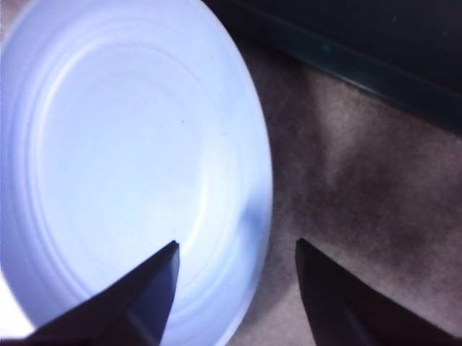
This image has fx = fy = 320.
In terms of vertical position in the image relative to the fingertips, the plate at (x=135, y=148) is further up.
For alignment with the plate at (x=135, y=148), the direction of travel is left.
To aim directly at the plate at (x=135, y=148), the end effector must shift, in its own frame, up.
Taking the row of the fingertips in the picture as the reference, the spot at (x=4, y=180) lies above it.
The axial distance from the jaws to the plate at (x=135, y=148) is 0.061 metres.
